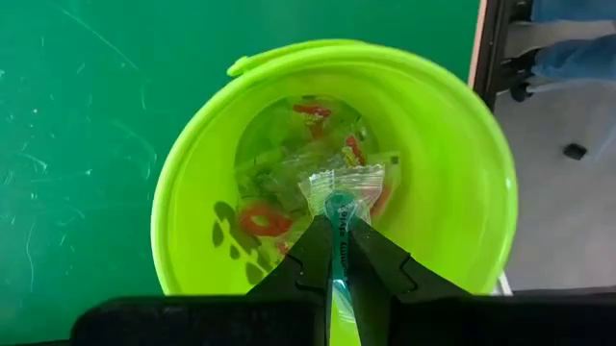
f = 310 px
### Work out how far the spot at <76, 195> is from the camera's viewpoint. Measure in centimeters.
Around 21.4 cm.

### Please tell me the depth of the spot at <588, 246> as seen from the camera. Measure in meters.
Its depth is about 1.436 m.

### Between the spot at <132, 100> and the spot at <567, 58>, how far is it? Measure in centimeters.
Looks like 115.2 cm.

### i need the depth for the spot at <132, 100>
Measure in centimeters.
It's 20.2 cm away.

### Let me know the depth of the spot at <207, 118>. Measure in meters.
Looks like 0.102 m.

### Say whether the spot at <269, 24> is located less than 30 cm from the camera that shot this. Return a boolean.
True

